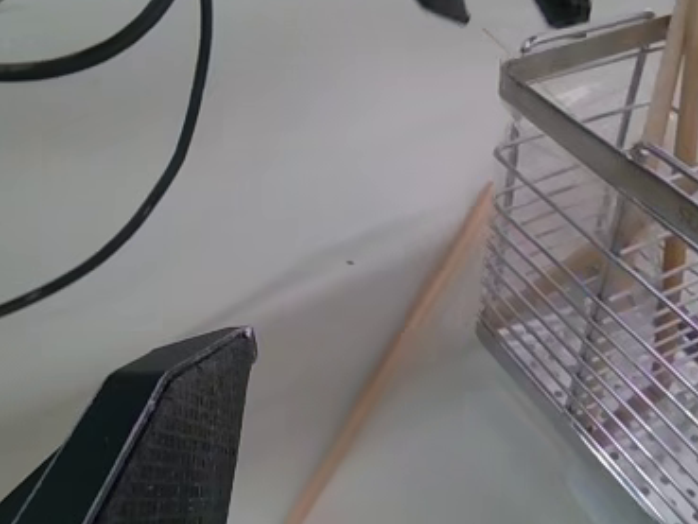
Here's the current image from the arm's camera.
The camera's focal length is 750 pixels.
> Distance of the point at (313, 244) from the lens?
396 millimetres
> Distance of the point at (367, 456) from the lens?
298 millimetres
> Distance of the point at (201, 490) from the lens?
80 millimetres
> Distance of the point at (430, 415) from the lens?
312 millimetres
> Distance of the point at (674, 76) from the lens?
262 millimetres
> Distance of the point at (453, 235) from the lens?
399 millimetres
